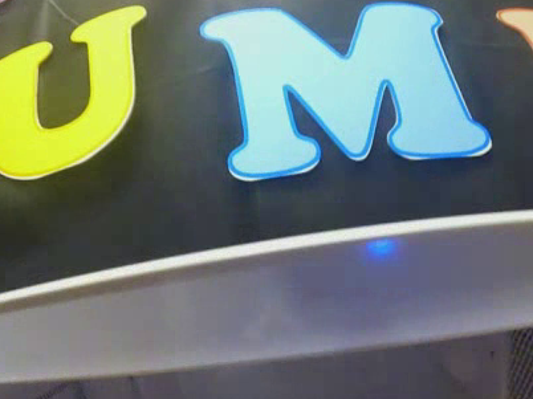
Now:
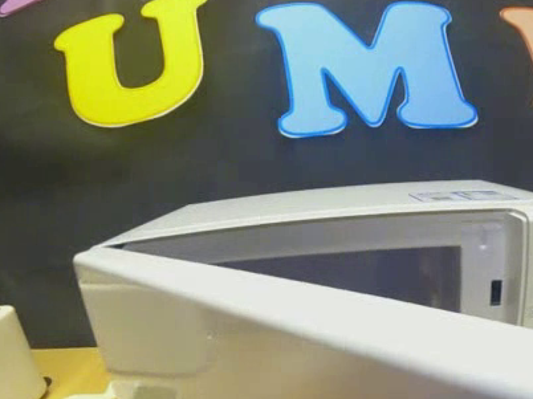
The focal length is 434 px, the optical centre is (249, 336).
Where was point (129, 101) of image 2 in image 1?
[48, 145]
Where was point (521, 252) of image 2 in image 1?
out of view
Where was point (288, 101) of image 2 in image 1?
[241, 132]
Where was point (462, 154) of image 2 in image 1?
[475, 190]
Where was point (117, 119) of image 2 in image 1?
[34, 169]
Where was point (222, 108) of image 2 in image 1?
[158, 148]
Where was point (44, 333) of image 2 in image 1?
out of view
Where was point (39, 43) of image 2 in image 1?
out of view
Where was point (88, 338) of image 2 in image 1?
out of view
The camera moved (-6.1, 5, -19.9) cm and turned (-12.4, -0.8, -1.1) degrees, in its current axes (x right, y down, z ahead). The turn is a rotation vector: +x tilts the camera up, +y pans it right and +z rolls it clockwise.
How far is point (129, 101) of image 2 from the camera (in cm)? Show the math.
In image 1: (48, 145)
Lens distortion: too large to triangulate
Estimated depth ≈ 64.1 cm
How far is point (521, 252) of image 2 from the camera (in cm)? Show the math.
In image 1: out of view, so can't triangulate
Estimated depth ≈ 24.1 cm
